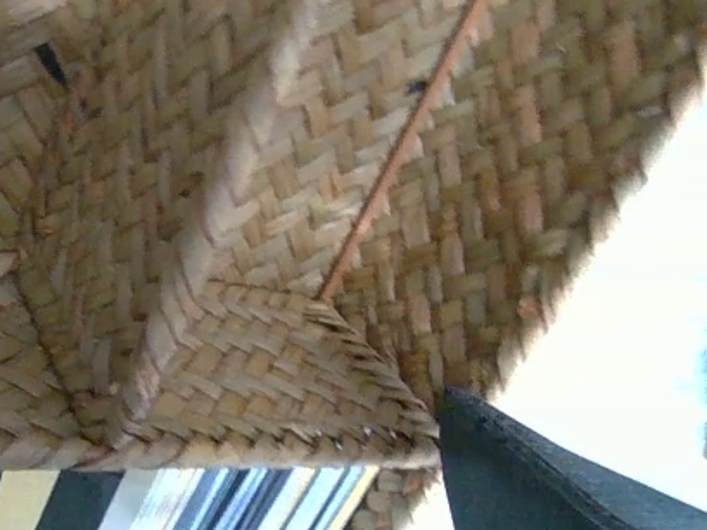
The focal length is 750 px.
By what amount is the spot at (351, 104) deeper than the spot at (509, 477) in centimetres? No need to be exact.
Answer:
5
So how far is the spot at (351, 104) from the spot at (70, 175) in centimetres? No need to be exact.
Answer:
6
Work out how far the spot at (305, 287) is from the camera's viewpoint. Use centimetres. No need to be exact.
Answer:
18
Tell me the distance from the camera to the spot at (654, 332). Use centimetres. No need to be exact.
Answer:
33
